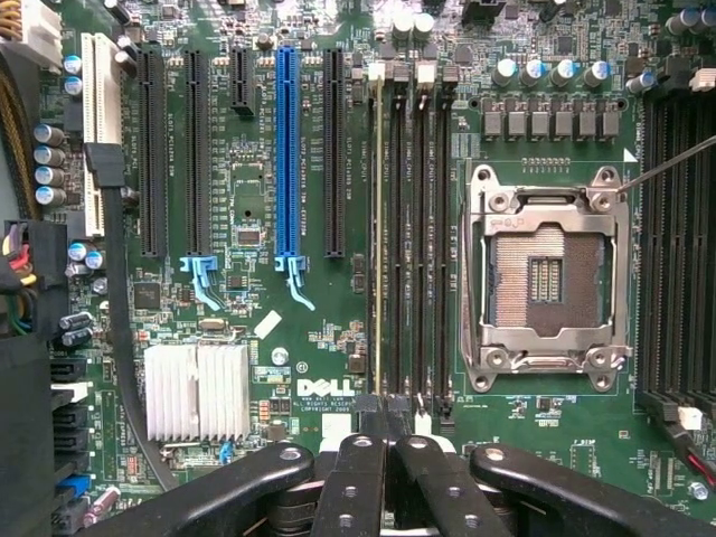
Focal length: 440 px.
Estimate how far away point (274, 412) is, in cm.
20.7
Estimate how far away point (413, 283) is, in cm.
20.2
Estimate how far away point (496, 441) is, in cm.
20.7
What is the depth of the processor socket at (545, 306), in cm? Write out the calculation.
True span ~ 8.4 cm
Edge pixels: (544, 189), (546, 373)
Span in pixels = sqrt((546 - 544)**2 + (373 - 189)**2) = 184 px
Depth = focal length * true span / span in pixels = 440 * 8.4 / 184 = 20.1 cm
